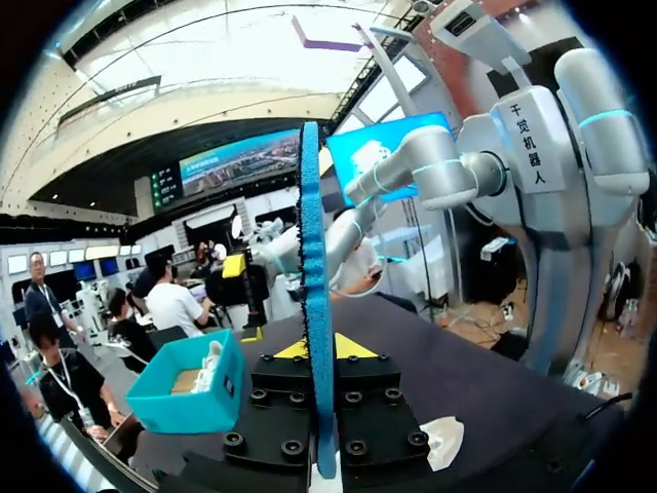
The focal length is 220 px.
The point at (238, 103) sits 406.9 cm from the camera.
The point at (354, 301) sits 102.4 cm from the camera.
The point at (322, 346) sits 6.5 cm from the camera.
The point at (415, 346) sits 55.6 cm from the camera.
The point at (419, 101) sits 225.8 cm from the camera.
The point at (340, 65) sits 356.3 cm from the camera.
